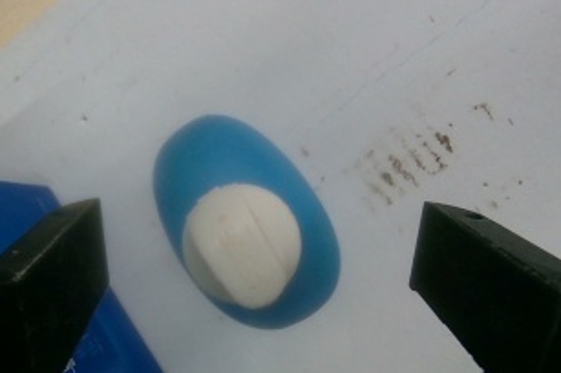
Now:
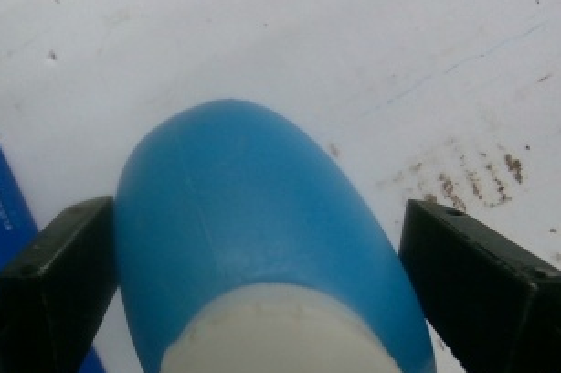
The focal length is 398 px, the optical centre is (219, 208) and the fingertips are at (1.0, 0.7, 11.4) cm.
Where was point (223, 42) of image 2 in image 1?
[208, 87]
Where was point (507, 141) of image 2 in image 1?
[434, 123]
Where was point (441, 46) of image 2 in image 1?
[369, 63]
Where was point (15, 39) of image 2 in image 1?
[55, 111]
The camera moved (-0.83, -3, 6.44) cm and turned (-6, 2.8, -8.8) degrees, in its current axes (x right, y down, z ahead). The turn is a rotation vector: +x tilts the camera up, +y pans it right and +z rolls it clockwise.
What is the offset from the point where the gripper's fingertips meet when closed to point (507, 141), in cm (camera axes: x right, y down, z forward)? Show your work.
Same point in image 1: (434, 123)
Lens distortion: small
Corrected for the turn = (434, 123) rotated by (6, -2.8, 8.8) degrees = (428, 114)
Parallax in x = 428 − 507 = -79 px
Pixels from centre = 428 − 219 = 209 px
Depth = (focal length × move right − pixels from centre × move ahead) ÷ parallax = (398 × (-0.83) − 209 × 6.44) ÷ (-79) = (-330.34 − 1345.96) ÷ (-79) = -1676.3 ÷ (-79) = 21.2 cm
Right of the camera ≈ 15.5 cm
Down from the camera ≈ -3.6 cm
Offset = (right, down, depth) − fingertips = (15.5, -3.6, 21.2) − (1.0, 0.7, 11.4) = (14.5, -4.3, 9.8) cm
Between the fingers? no
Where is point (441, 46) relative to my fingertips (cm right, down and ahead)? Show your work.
Same point in image 1: (369, 63)
Lens distortion: small
Corrected for the turn = (369, 63) rotated by (6, -2.8, 8.8) degrees = (377, 41)
Parallax in x = 377 − 441 = -64 px
Pixels from centre = 377 − 219 = 158 px
Depth = (focal length × move right − pixels from centre × move ahead) ÷ parallax = (398 × (-0.83) − 158 × 6.44) ÷ (-64) = (-330.34 − 1017.52) ÷ (-64) = -1347.86 ÷ (-64) = 21.1 cm
Right of the camera ≈ 11.9 cm
Down from the camera ≈ -8.7 cm
Offset = (right, down, depth) − fingertips = (11.9, -8.7, 21.1) − (1.0, 0.7, 11.4) = (10.9, -9.4, 9.7) cm
Between the fingers? no
